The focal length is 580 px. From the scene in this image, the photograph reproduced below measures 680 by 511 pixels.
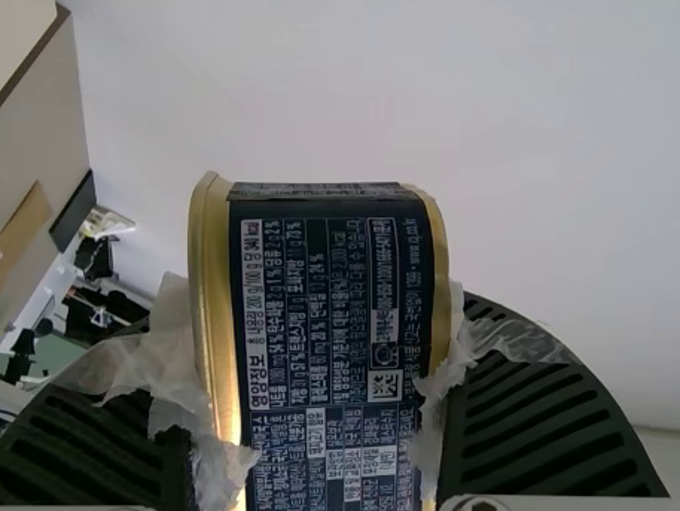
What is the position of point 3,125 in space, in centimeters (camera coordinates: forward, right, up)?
(90.4, -51.1, 19.6)

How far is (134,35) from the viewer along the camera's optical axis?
2.788 ft

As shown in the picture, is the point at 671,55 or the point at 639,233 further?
the point at 639,233

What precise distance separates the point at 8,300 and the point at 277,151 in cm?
78.8

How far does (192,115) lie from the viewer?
0.95 m

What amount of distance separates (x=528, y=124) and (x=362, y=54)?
21.7 centimetres

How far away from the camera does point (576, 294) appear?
0.94m

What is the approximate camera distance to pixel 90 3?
0.83 meters

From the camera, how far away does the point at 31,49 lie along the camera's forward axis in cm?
87.8

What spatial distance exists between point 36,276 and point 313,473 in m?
1.50

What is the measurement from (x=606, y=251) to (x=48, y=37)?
88.9 centimetres

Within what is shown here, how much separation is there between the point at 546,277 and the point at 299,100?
48.2cm

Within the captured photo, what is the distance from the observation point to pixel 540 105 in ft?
2.18

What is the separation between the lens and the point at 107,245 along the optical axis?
164.4 centimetres

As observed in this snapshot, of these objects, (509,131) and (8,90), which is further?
(8,90)

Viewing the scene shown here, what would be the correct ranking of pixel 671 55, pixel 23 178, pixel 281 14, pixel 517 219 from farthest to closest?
pixel 23 178, pixel 517 219, pixel 281 14, pixel 671 55

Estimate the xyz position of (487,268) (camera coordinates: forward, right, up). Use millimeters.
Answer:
(975, 250, -23)

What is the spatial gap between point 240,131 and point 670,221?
0.64 m

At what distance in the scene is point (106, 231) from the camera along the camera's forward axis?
154.2 cm

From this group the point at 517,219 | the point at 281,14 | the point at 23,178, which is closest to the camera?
the point at 281,14

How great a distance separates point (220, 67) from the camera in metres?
0.84

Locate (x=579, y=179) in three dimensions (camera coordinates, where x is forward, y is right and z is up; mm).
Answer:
(741, 311, 98)

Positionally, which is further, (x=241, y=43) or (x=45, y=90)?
(x=45, y=90)
